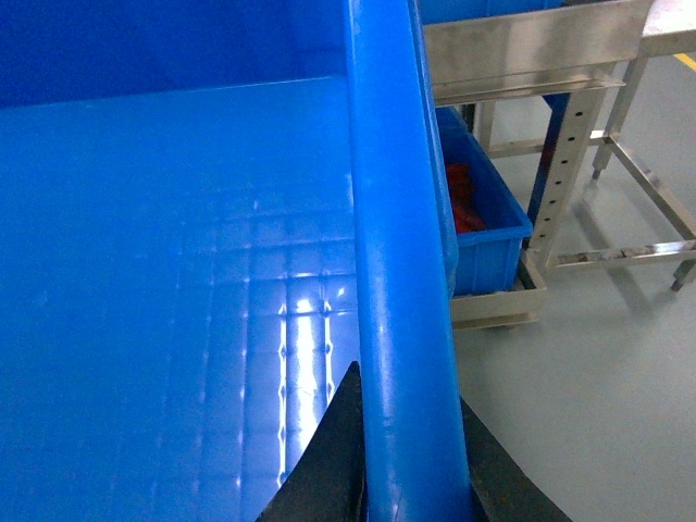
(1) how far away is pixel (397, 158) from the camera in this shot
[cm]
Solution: Depth: 8.8cm.
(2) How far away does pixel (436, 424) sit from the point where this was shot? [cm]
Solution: 6.8cm from the camera.
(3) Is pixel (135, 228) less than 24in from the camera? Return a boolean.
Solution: true
